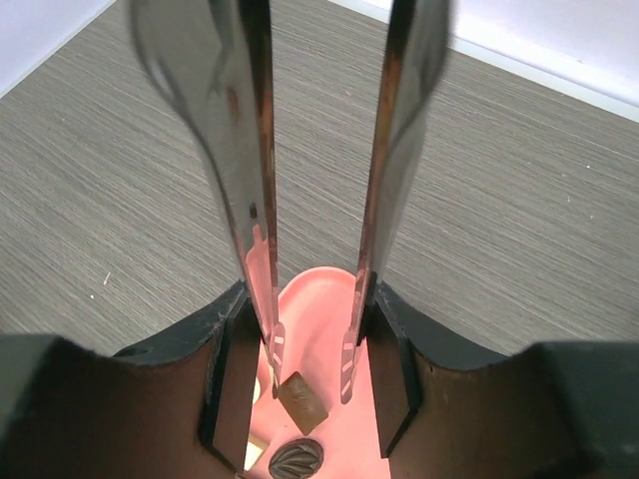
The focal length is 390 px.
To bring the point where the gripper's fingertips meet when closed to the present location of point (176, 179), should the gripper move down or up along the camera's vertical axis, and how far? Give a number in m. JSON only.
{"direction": "up", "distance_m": 0.072}

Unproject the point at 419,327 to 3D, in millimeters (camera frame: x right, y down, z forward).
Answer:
(24, 21, 94)

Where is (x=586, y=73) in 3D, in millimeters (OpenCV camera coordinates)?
(252, -157, 367)

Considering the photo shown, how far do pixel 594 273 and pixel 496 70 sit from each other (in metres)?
0.21

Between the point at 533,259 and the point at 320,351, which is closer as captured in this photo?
the point at 320,351

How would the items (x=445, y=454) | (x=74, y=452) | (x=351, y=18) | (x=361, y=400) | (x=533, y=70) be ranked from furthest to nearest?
(x=351, y=18) > (x=533, y=70) > (x=361, y=400) > (x=445, y=454) > (x=74, y=452)

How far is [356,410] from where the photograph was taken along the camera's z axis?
0.27m

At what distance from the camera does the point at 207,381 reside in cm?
7.4

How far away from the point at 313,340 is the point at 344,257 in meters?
0.07

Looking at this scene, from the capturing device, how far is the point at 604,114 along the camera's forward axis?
0.35 meters

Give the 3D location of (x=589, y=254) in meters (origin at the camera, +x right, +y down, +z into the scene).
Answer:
(0.208, 0.012, 0.300)

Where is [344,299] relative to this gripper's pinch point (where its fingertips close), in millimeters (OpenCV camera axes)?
(21, 28, 144)

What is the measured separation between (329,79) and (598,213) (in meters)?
0.27

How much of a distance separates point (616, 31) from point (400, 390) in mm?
403

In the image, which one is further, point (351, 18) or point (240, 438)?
point (351, 18)

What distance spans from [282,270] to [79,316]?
0.16 m

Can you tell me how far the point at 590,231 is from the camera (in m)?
0.31

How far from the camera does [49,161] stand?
0.37 metres

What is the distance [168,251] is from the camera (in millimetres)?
322

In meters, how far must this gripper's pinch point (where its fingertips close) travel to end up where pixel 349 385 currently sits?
0.15

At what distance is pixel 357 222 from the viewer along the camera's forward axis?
1.060 feet

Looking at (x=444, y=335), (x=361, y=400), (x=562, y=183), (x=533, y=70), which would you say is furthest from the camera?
(x=533, y=70)

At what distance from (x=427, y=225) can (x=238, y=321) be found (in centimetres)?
24.6

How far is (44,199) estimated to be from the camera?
0.35 metres

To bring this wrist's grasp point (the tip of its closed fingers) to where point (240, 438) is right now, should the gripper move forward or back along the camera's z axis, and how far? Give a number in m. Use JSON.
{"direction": "back", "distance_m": 0.045}

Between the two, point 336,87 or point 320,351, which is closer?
point 320,351

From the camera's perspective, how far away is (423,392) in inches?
2.57
